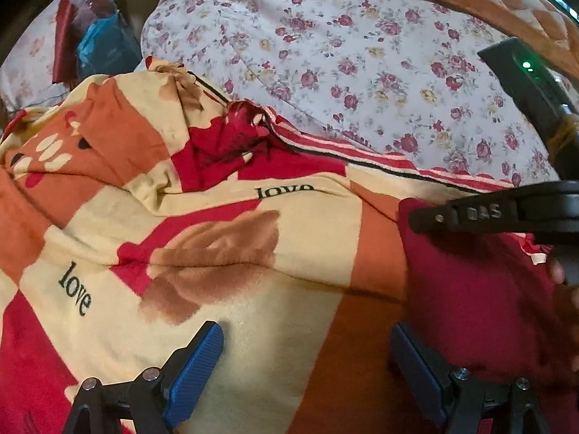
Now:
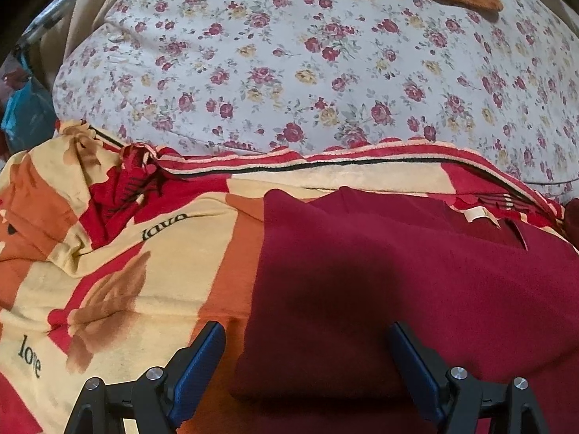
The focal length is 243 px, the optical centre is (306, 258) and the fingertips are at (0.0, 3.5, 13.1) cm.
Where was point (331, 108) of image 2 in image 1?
[446, 133]
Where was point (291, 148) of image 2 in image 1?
[407, 157]
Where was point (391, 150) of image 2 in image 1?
[484, 185]
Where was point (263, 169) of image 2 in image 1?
[378, 167]
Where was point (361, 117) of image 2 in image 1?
[468, 149]
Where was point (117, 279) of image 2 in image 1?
[226, 229]
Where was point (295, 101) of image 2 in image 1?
[416, 116]
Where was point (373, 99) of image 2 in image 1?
[480, 136]
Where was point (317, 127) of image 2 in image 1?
[431, 145]
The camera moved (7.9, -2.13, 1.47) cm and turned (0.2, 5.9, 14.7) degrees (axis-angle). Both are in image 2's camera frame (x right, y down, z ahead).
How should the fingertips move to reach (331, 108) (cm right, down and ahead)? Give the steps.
In image 1: (446, 133)
Lens distortion: too large to triangulate
Depth by eye ~ 24.9 cm
Right of the camera ~ 2.9 cm
Down from the camera ~ -18.0 cm
From the fingertips = (right, down, depth) - fingertips = (2.9, -18.0, 24.9) - (0.0, 3.5, 13.1) = (2.9, -21.5, 11.8) cm
Between the fingers? no
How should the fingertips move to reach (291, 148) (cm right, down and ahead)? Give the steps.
In image 1: (407, 157)
Lens distortion: too large to triangulate
Depth by eye ~ 27.0 cm
Right of the camera ~ -1.8 cm
Down from the camera ~ -13.2 cm
From the fingertips = (right, down, depth) - fingertips = (-1.8, -13.2, 27.0) - (0.0, 3.5, 13.1) = (-1.8, -16.7, 13.9) cm
Between the fingers? no
